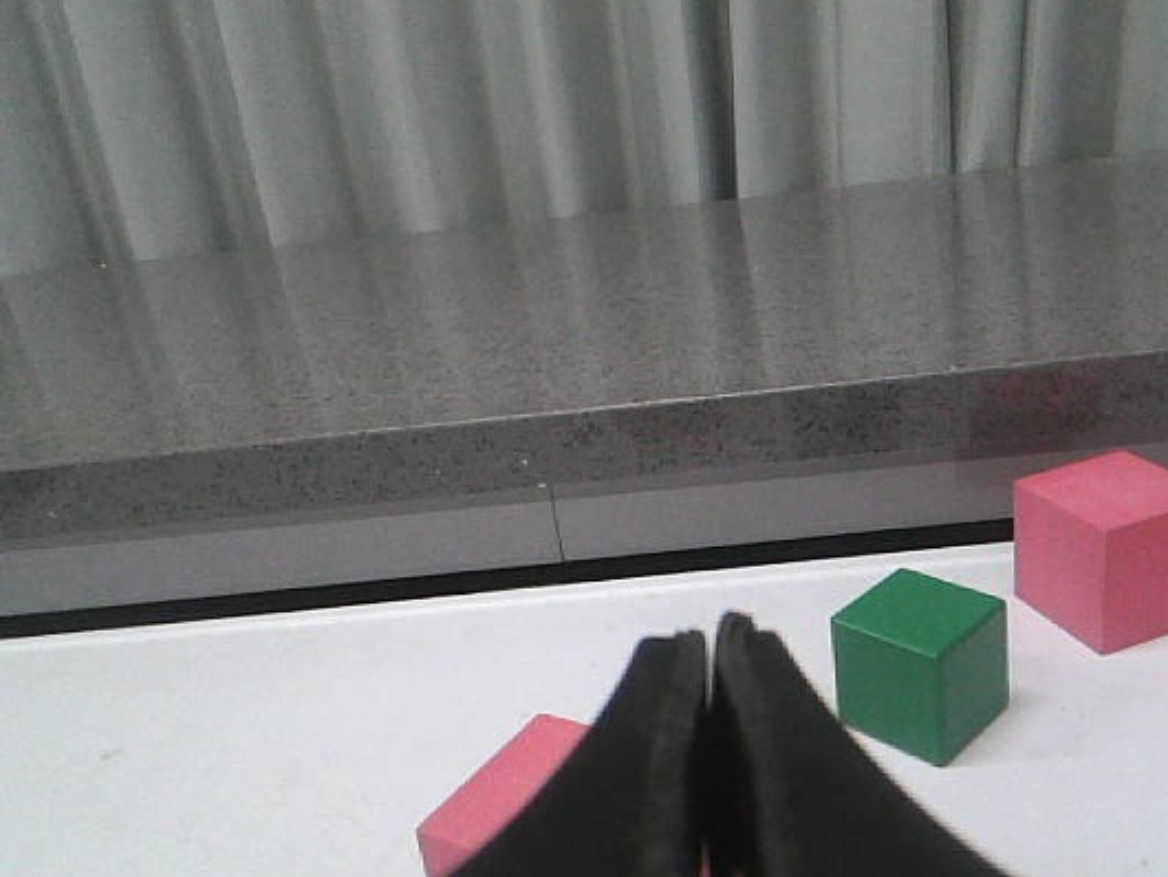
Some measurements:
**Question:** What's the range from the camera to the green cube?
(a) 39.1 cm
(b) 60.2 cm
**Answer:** (a) 39.1 cm

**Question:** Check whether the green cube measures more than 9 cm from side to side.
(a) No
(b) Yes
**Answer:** (a) No

